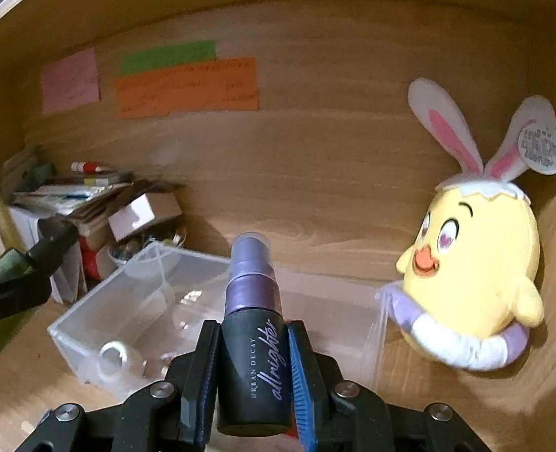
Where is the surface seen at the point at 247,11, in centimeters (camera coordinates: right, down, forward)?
(-2.8, -24.5, 29.3)

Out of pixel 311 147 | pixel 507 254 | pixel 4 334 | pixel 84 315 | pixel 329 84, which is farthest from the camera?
pixel 311 147

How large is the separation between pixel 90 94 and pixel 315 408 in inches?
19.16

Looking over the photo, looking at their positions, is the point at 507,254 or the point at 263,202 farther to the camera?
the point at 263,202

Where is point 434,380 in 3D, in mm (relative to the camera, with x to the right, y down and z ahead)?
(157, 145, 249)

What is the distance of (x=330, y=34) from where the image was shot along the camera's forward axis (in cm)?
28.8

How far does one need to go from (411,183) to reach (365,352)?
0.194 m

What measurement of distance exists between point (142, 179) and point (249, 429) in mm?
407

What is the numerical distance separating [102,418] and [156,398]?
0.057 feet

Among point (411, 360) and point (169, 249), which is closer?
point (411, 360)

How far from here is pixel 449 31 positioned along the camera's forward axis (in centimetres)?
24.8

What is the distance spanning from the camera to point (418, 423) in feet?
0.215

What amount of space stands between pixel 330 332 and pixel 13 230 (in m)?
0.432

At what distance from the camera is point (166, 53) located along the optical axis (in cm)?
33.2

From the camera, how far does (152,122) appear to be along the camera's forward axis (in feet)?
1.244

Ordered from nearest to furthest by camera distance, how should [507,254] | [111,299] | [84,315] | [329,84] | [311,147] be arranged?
[507,254]
[84,315]
[111,299]
[329,84]
[311,147]

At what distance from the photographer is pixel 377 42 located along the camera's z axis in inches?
10.99

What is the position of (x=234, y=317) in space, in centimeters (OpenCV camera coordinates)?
(-1.6, 3.3, 11.0)

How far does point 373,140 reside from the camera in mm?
328

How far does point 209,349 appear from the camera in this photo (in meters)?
0.093

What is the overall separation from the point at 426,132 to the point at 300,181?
161 millimetres

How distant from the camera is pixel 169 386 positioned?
0.074 m
